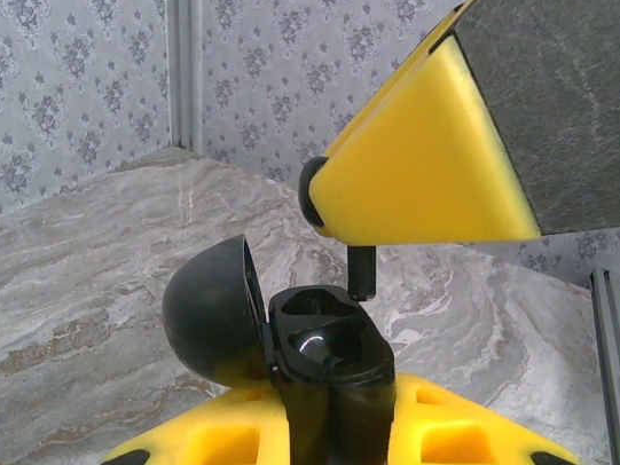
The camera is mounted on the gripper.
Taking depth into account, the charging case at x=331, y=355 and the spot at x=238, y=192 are 25.0 inches apart.
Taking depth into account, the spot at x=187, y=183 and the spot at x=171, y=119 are 7.8 inches apart.
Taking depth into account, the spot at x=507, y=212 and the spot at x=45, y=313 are 19.0 inches apart.
